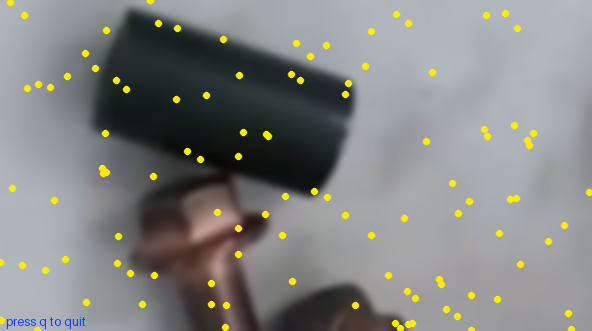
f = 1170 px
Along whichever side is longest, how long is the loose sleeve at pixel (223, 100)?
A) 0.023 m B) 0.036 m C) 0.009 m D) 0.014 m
B
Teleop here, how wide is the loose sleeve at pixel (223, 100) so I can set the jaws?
0.018 m.
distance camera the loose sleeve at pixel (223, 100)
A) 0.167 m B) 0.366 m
A
